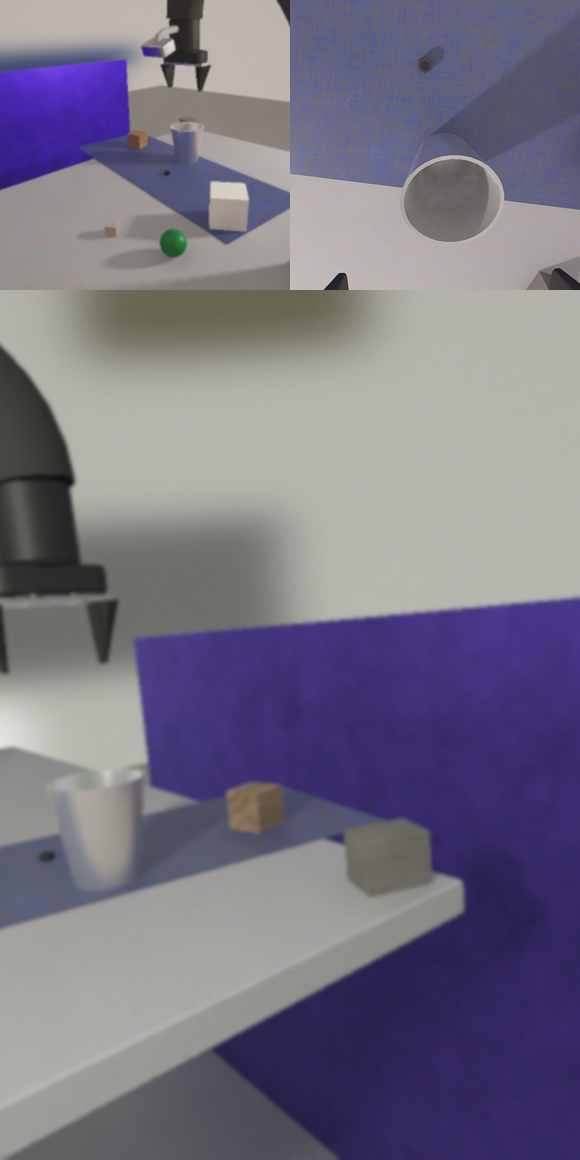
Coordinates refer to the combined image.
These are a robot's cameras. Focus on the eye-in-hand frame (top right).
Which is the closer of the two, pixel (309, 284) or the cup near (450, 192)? the cup near (450, 192)
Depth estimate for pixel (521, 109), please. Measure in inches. about 10.9 inches
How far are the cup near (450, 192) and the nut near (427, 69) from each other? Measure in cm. about 12.4 centimeters
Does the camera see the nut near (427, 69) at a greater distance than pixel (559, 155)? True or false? false
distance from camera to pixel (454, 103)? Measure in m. about 0.271 meters
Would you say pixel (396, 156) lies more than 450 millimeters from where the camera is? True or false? false
